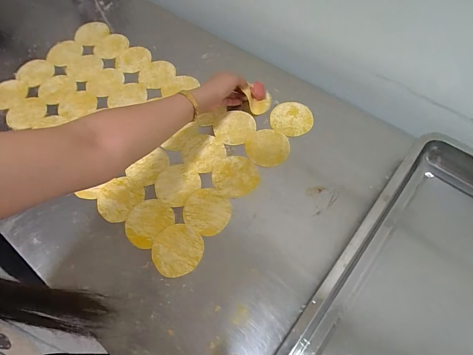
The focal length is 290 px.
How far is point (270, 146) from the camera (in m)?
0.557
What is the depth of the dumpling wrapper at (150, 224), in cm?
51.0
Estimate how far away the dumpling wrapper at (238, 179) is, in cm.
53.8
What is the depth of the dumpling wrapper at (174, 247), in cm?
48.3
